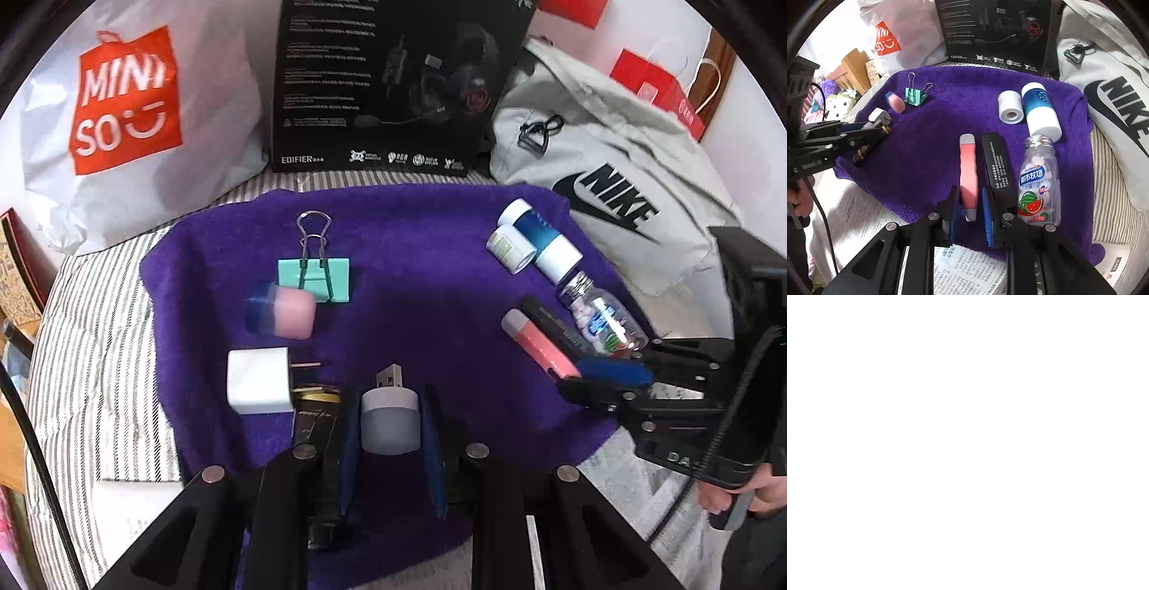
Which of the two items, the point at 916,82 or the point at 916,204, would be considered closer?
the point at 916,204

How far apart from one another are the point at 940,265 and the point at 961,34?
0.36 metres

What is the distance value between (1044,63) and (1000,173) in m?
0.22

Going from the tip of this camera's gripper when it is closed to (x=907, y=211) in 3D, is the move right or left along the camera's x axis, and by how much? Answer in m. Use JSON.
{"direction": "left", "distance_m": 0.052}

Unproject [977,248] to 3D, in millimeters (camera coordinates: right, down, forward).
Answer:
(6, 83, 102)

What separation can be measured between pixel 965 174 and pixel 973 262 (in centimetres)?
8.6

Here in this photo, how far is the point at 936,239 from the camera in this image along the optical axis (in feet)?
0.21

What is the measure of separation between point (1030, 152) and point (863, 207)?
214mm

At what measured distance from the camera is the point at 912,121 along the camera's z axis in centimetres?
18.7

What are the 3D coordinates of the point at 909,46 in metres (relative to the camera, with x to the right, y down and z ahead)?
(-0.128, -0.223, 0.204)

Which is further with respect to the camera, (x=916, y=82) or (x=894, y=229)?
(x=916, y=82)

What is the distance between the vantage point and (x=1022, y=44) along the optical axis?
17.3 cm

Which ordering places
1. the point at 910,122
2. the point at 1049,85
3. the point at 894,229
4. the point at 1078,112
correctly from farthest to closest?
the point at 910,122
the point at 1049,85
the point at 1078,112
the point at 894,229

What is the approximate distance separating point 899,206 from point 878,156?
108mm

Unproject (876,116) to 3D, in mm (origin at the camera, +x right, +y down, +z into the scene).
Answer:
(-147, -59, 172)

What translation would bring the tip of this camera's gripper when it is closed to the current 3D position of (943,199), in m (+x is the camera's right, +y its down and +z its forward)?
(-0.029, 0.007, 0.001)

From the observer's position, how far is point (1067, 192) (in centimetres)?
11.1

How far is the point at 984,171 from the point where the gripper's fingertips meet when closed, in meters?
0.03

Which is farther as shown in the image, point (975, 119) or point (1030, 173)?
point (975, 119)

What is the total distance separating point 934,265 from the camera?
0.335ft

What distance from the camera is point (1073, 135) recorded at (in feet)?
0.42

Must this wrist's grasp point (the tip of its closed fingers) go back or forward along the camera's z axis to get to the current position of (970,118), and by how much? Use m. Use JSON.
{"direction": "forward", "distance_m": 0.045}

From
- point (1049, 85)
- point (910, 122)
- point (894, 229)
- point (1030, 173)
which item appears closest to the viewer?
point (894, 229)

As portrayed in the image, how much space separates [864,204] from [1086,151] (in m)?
0.27

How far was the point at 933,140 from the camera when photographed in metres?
0.17

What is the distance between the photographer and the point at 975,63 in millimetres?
254

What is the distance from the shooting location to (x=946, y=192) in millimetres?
133
